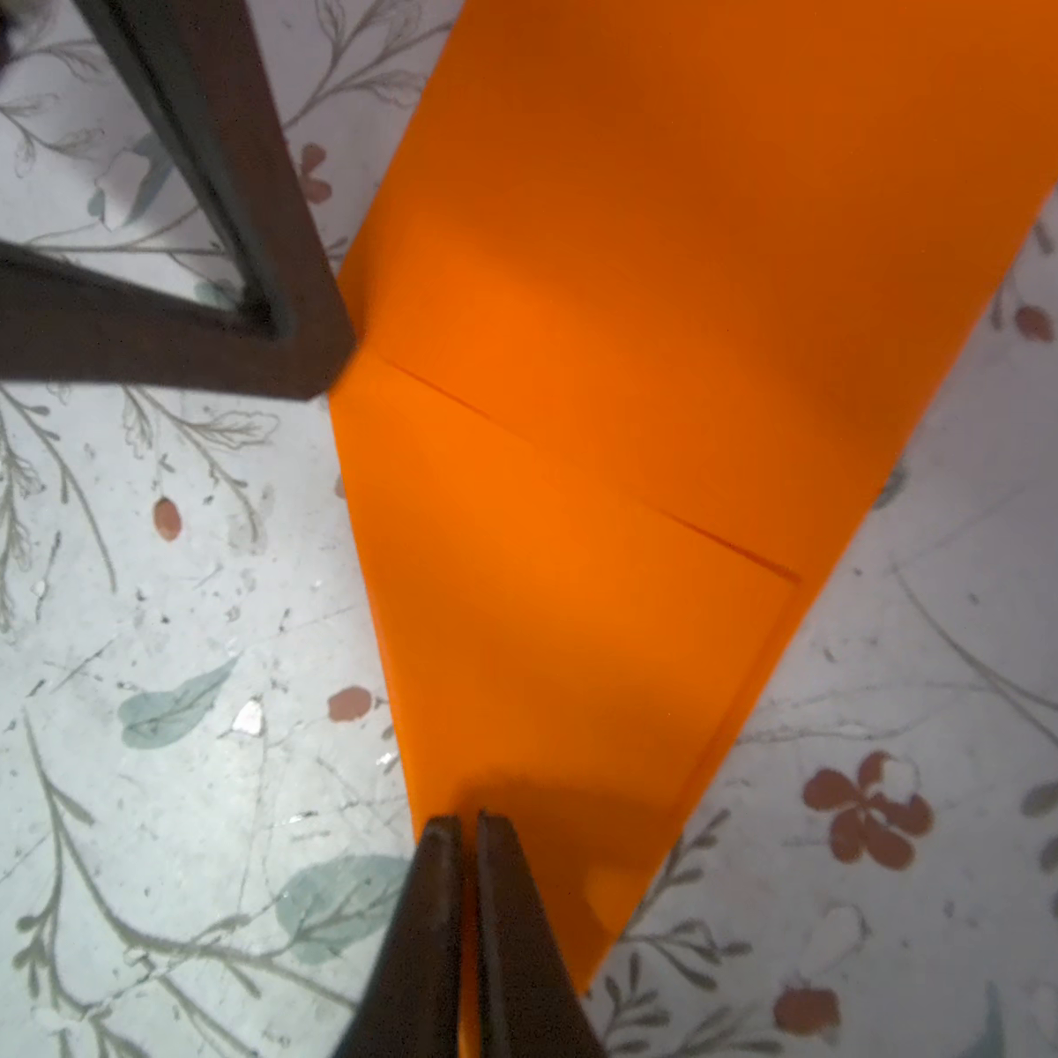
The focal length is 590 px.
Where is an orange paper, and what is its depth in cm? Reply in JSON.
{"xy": [696, 229], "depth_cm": 10.4}
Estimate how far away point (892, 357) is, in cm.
9.8
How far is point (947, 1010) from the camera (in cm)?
8.6
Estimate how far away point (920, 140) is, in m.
0.10
